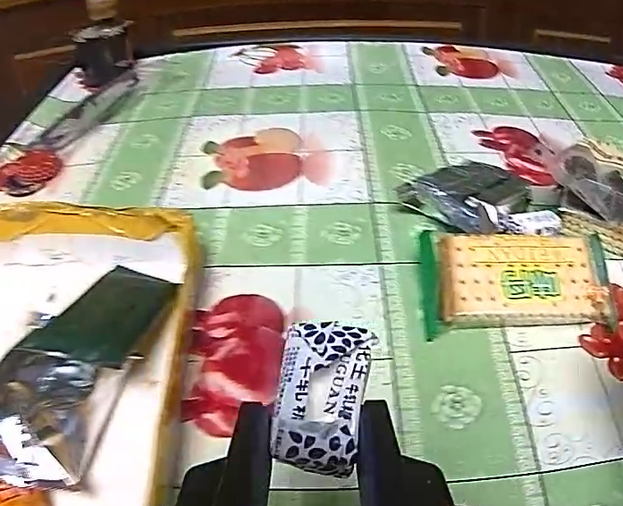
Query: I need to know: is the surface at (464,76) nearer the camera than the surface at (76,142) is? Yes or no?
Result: No.
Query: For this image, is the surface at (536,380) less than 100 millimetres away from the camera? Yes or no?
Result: No.
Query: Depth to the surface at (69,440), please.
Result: 202 millimetres.
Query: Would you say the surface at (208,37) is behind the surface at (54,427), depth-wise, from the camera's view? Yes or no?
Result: Yes.
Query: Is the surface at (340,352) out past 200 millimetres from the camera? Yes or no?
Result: No.
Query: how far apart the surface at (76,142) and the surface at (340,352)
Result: 393 millimetres.
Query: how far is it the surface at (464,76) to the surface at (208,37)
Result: 831 millimetres.
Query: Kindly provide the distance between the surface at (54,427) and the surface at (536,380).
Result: 221 millimetres.
